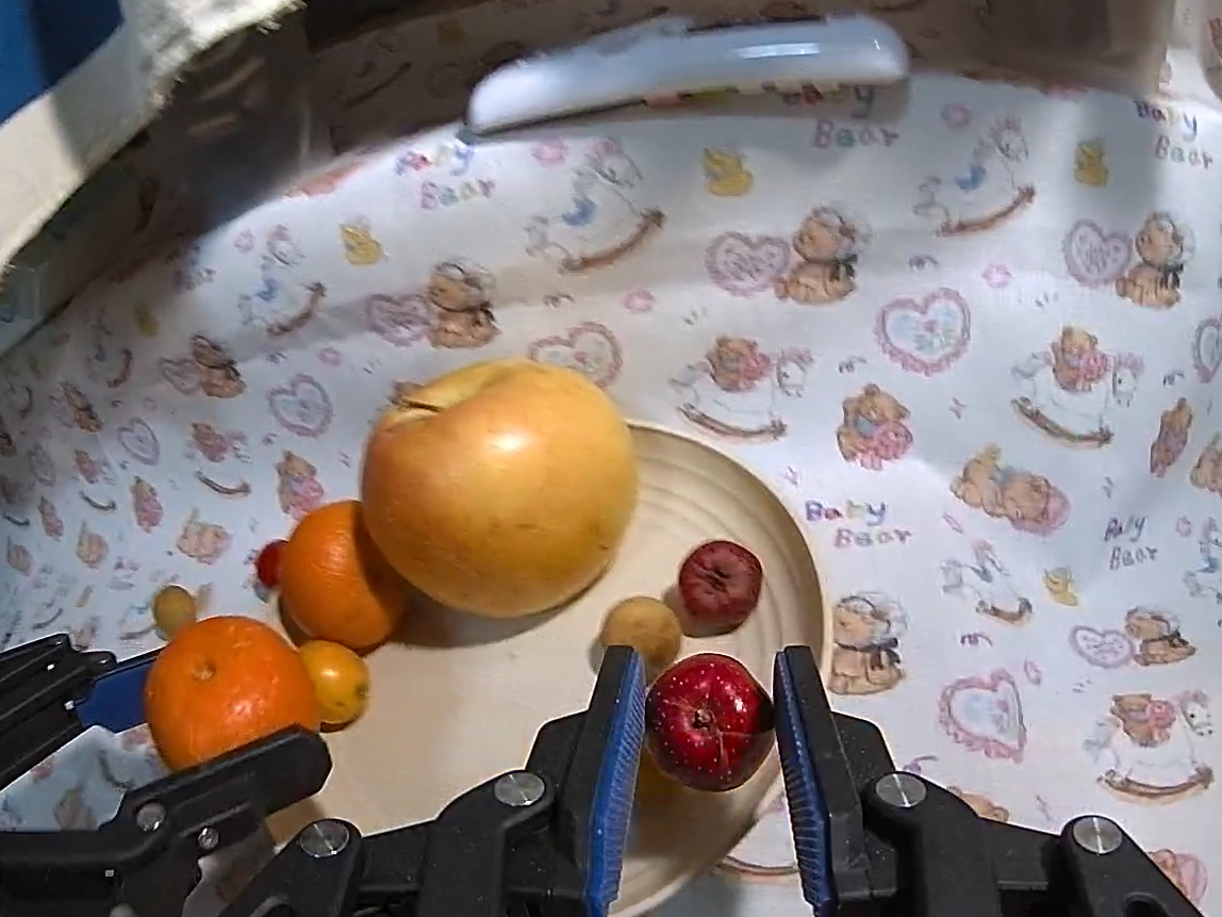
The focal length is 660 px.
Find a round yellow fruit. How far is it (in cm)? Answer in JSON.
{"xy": [497, 486], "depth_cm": 16.5}
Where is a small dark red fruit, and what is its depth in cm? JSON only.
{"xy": [722, 573], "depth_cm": 19.0}
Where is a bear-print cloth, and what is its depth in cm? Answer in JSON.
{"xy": [1024, 342], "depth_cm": 21.4}
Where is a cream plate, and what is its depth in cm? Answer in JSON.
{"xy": [462, 692], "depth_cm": 18.9}
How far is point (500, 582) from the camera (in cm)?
17.5
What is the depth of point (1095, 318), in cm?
20.3
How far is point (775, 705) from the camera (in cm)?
11.1
